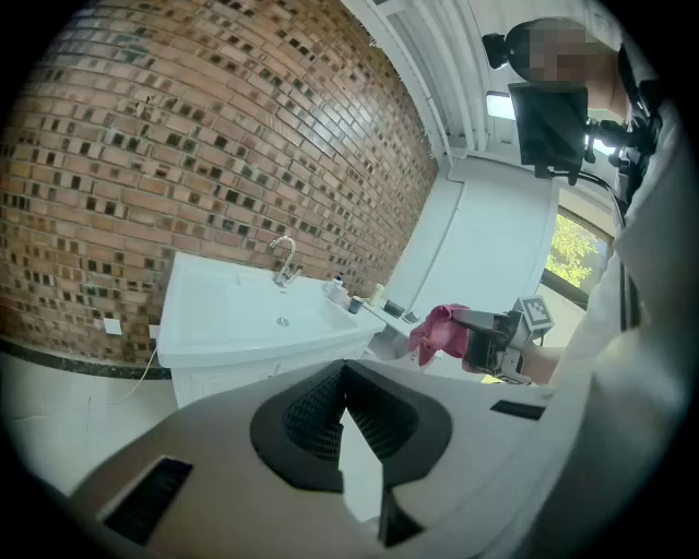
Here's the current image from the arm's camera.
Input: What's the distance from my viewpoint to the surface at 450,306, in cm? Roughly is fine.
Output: 28 cm.
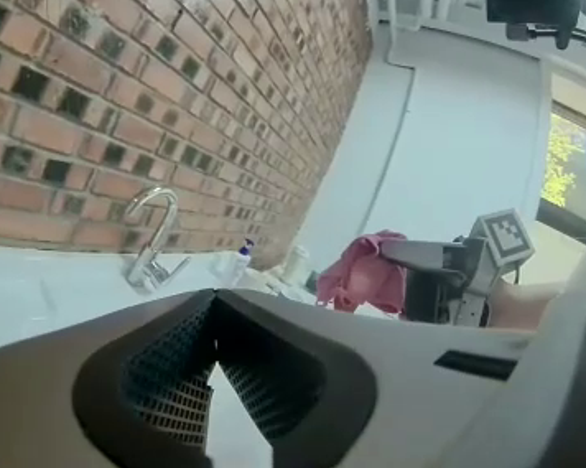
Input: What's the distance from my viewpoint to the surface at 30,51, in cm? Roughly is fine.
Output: 15 cm.
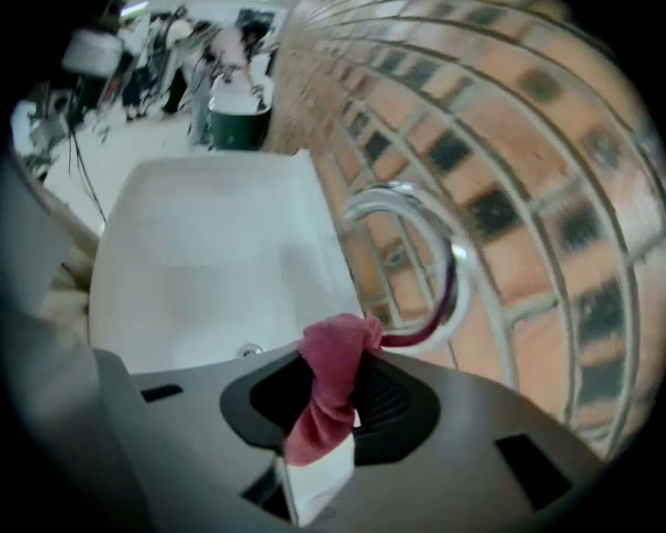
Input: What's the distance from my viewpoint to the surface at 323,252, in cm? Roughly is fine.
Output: 32 cm.
